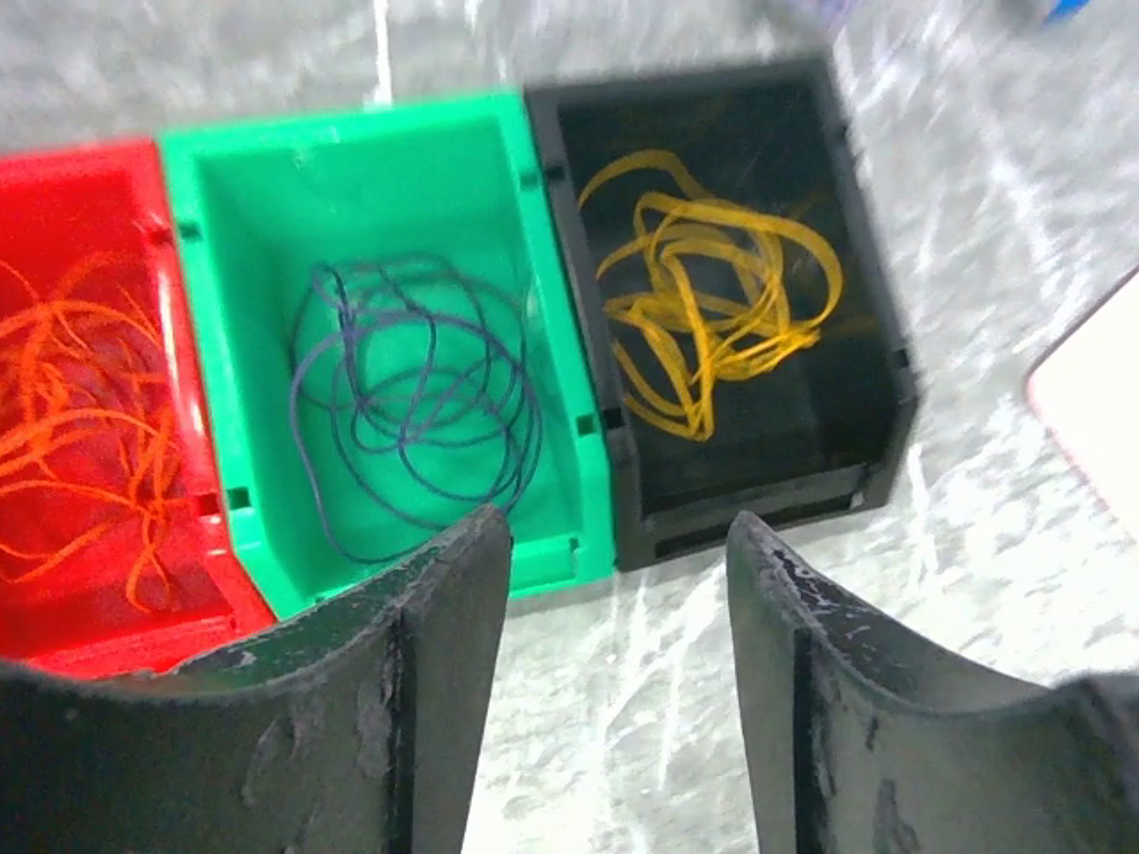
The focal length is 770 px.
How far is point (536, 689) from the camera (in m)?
0.324
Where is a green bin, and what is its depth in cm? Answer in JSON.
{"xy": [312, 191], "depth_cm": 27.4}
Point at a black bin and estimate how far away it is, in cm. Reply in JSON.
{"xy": [803, 418], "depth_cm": 35.7}
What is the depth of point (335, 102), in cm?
33.9
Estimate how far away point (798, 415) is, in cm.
35.7
